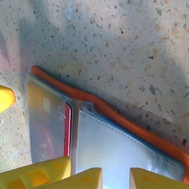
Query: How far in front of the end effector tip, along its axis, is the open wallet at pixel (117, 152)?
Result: 1.1in along the approach axis.
